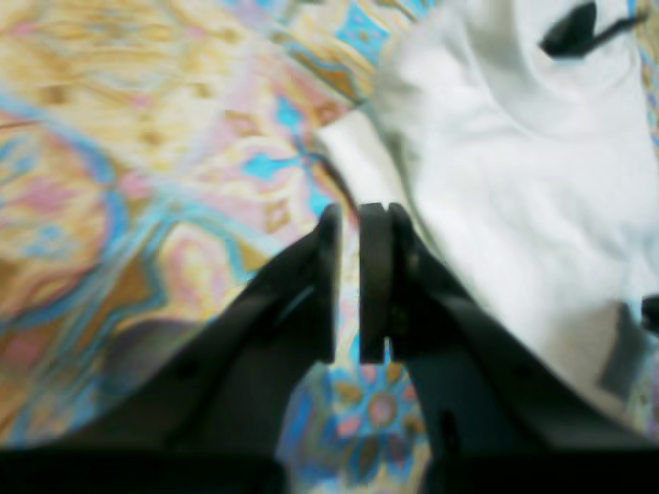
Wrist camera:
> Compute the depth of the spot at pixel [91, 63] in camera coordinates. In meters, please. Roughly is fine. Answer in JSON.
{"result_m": 0.16}
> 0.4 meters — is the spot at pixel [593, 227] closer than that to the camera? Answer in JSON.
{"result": true}
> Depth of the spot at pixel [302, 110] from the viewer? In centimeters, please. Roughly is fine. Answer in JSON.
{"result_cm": 20}
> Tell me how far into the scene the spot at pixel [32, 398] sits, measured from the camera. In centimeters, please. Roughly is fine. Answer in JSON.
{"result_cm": 14}
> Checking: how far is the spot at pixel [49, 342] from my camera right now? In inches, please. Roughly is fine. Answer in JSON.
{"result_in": 6}
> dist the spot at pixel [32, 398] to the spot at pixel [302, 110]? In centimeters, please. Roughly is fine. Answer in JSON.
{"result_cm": 16}
